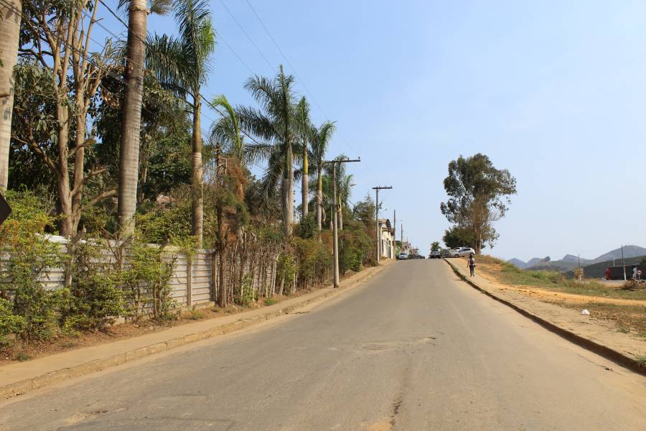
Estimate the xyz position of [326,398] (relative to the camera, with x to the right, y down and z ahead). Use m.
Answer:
(0.04, 2.27, 6.32)

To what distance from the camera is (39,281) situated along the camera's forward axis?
9.52 m

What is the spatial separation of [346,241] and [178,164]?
17111 millimetres

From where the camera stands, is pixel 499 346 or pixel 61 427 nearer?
pixel 61 427

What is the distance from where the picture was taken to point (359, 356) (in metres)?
9.05

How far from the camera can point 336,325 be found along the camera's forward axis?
13.7m

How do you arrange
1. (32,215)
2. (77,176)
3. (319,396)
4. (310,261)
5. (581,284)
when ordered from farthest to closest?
(581,284) > (310,261) > (77,176) > (32,215) > (319,396)

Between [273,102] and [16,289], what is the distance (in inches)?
829

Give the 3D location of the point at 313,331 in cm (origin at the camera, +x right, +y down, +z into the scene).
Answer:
(-24, 292, 1280)

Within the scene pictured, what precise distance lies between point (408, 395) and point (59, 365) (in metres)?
5.72

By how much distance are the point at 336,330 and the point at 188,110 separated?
10.4 m

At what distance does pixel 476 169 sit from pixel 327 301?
60.2 metres

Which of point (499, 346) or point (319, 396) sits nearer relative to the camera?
point (319, 396)

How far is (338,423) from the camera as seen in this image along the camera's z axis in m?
5.34

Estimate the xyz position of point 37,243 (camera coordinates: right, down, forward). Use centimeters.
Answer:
(-527, 51, 937)

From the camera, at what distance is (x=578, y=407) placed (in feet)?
19.5

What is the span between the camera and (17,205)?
32.6 feet

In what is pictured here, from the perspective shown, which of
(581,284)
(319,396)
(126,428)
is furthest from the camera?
(581,284)

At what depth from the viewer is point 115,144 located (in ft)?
66.9

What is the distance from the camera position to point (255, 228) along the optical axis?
70.9ft

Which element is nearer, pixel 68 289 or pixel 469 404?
pixel 469 404

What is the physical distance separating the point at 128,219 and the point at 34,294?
4216mm

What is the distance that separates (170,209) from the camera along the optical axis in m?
20.7
